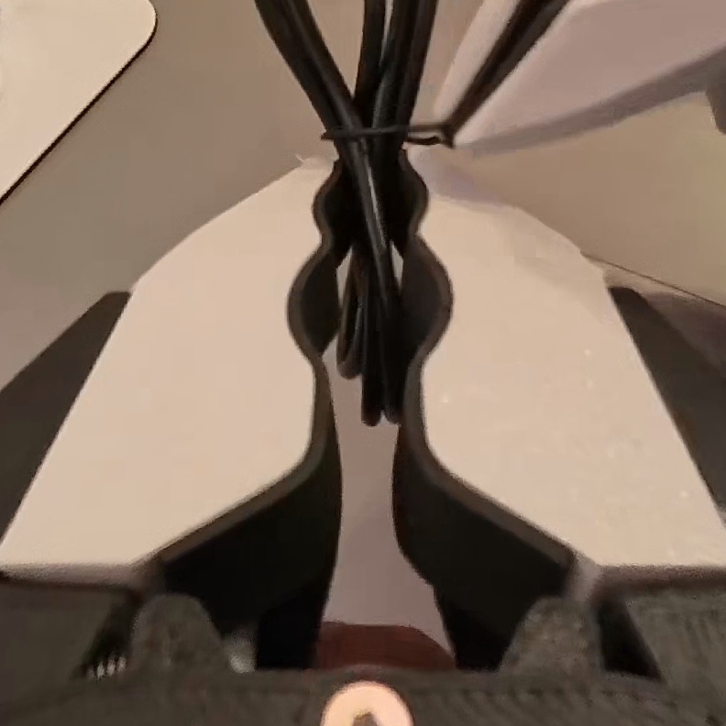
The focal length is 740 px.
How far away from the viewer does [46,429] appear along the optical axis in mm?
78

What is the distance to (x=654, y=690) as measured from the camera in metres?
0.056

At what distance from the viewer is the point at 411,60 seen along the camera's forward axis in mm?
109

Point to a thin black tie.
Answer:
(382, 134)

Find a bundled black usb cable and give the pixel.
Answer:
[364, 27]

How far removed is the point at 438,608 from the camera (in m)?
0.247

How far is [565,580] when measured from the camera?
67 mm

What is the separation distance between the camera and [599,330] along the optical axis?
88mm

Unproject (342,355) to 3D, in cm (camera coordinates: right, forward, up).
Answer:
(-0.4, 13.3, 0.3)

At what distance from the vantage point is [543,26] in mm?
95

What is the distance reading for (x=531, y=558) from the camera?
68 mm
